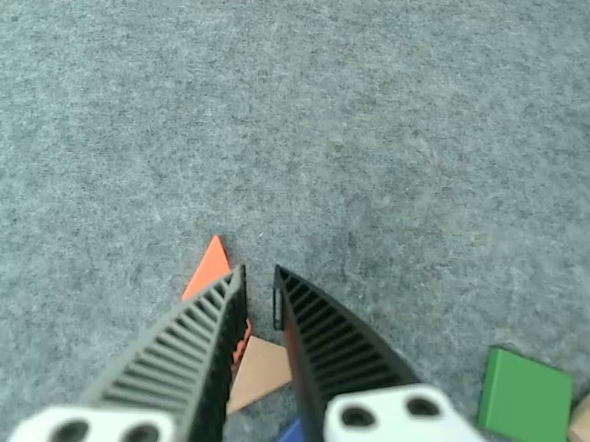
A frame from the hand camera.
Using depth, how far is the spot at (453,301) from the orange triangle at (210,269)? No need to be exact. Roughly 118 mm.
Using depth, how far is the spot at (213,116) from the spot at (329,188)? No need to be exact. Roughly 77 mm.
Using depth, how far is the spot at (392,128) from the spot at (114,94)? No need to be exact. Roughly 158 mm.
Using depth, how far is the spot at (585,250) from the spot at (475,127)? No need to be exact. Roughly 89 mm.
What's the camera depth reading for the orange triangle at (210,269)? No need to be exact. Roughly 189 mm.
